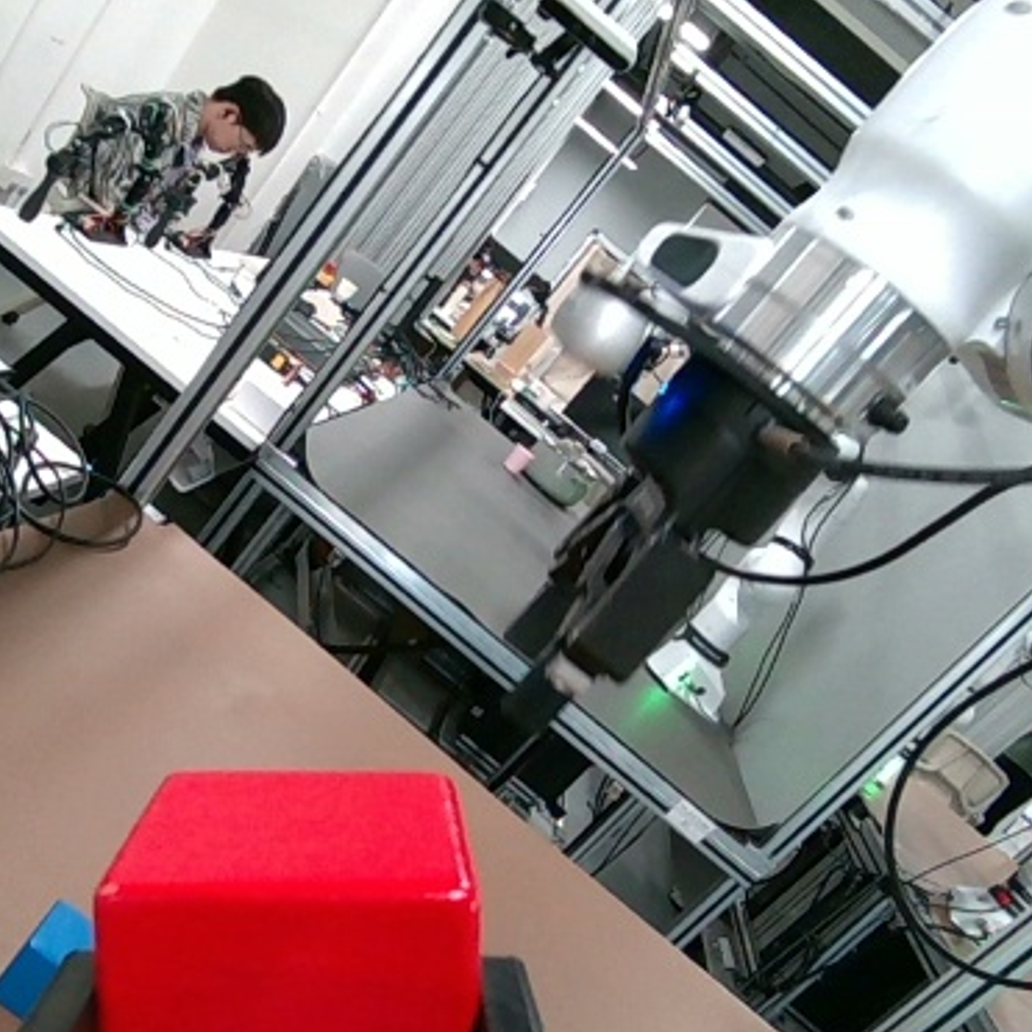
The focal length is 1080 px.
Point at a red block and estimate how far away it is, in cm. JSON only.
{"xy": [285, 913], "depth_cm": 14.0}
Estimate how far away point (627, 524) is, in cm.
44.3
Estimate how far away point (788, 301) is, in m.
0.40
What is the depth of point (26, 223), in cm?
216.1
